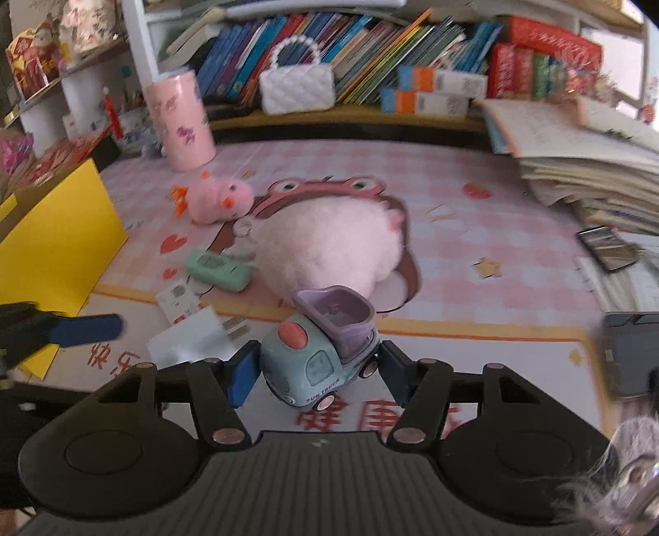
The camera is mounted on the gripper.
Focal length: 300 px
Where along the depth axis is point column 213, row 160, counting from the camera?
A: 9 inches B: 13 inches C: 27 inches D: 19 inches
D
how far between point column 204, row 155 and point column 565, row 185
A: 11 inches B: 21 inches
B
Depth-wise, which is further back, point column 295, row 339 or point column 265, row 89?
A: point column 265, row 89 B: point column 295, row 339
A
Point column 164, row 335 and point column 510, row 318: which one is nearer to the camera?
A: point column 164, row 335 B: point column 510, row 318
A
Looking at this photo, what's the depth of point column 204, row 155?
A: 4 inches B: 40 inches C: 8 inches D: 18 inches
D
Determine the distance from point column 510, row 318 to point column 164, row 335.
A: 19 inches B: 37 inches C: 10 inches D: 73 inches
C
